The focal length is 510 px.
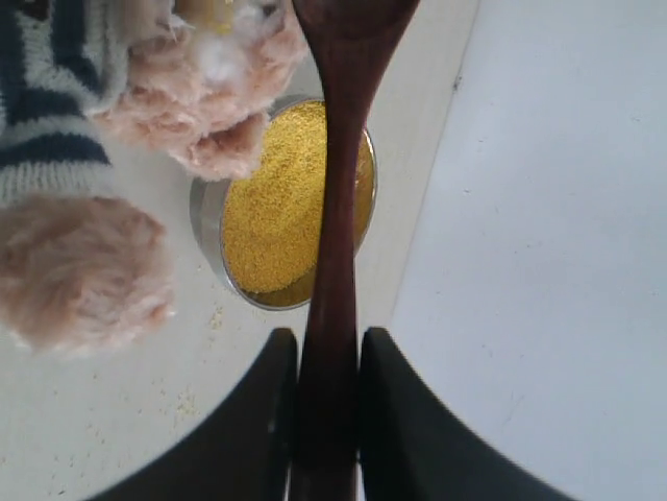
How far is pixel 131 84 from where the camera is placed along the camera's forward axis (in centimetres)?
17.0

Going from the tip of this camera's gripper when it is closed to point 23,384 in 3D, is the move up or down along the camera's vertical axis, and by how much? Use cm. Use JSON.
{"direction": "down", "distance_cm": 5.5}

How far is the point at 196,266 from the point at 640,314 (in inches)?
13.75

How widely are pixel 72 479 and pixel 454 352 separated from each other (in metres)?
0.35

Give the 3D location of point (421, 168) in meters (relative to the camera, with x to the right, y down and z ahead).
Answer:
(0.095, -0.063, 0.542)

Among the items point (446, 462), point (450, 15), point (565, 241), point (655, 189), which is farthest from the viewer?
point (450, 15)

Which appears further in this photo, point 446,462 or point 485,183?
point 485,183

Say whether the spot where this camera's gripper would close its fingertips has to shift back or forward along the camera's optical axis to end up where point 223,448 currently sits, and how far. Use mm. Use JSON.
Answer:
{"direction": "back", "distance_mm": 50}

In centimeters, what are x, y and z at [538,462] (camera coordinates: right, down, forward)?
(18.7, 21.2, 46.8)

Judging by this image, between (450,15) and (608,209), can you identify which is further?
(450,15)

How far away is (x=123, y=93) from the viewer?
0.17 metres

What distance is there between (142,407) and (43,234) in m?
0.26

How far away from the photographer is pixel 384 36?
116mm

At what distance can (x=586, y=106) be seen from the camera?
17.74 inches

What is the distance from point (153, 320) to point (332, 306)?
0.07 m

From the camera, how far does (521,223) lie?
0.49 m

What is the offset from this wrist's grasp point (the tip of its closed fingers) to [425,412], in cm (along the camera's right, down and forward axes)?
(1.6, -0.3, -3.8)

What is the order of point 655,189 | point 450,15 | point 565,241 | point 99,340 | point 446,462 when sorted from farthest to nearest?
point 450,15 → point 565,241 → point 655,189 → point 99,340 → point 446,462

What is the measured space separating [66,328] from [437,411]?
0.09 meters

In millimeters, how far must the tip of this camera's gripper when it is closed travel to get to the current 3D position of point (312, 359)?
22

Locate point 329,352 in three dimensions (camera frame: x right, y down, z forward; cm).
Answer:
(0.0, 2.4, 9.9)

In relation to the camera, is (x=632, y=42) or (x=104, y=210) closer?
(x=104, y=210)

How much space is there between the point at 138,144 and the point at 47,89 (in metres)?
0.05

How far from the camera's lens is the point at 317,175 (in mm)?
356

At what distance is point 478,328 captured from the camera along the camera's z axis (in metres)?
0.51

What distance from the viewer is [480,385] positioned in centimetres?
50.9

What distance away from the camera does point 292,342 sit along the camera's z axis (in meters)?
0.11
